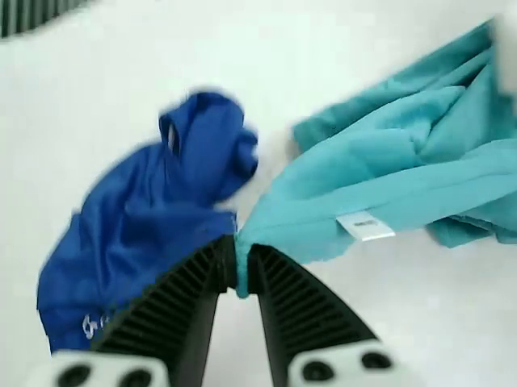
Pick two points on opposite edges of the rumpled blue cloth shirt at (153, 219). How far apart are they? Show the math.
Actual size ≈ 26.1 cm
Endpoints: (46, 332), (243, 125)
Apparent size = √((243 - 46)² + (332 - 125)²) = 286 px
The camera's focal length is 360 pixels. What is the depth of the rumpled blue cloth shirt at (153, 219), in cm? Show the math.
Distance from the camera = focal length · actual size / apparent size = 360 · 26.1 / 286 = 32.9 cm
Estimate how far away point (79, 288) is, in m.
0.321
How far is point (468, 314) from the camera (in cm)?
25.4
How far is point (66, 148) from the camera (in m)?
0.421
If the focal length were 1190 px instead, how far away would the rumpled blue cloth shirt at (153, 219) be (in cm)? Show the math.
Distance from the camera = focal length · actual size / apparent size = 1190 · 26.1 / 286 = 108.6 cm
